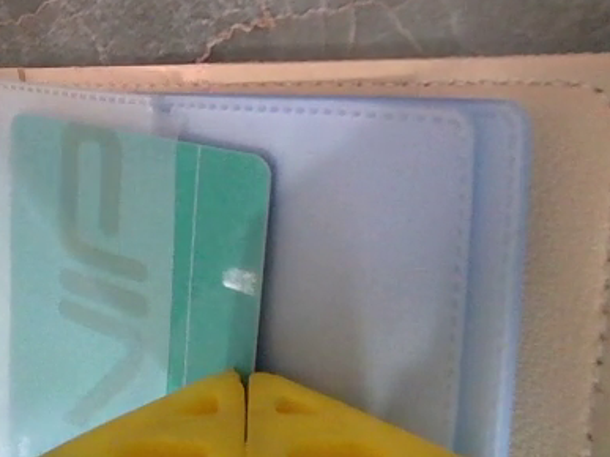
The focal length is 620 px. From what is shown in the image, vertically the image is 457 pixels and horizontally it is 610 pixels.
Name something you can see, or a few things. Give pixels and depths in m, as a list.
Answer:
- card holder [569,274]: 0.075 m
- teal card [134,259]: 0.098 m

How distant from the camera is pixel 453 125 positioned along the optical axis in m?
0.074

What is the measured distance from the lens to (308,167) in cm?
8.4

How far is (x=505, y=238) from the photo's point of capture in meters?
0.075

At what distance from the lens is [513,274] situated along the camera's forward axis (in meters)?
0.076

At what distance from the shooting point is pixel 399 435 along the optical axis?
75 mm

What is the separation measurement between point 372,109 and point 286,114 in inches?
0.49

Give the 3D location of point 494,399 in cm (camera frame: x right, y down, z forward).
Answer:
(2.3, 2.1, 8.0)

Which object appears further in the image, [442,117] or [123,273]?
[123,273]

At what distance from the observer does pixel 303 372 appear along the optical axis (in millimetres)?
91

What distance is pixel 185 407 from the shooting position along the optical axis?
81 mm

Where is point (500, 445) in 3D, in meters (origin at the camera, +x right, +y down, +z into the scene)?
(0.024, 0.027, 0.082)

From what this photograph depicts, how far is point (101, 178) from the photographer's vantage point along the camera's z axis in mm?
99

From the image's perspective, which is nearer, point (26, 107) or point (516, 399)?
point (516, 399)

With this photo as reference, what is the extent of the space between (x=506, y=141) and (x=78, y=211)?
0.069m

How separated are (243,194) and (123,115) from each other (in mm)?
25

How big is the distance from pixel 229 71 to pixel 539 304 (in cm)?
5.4
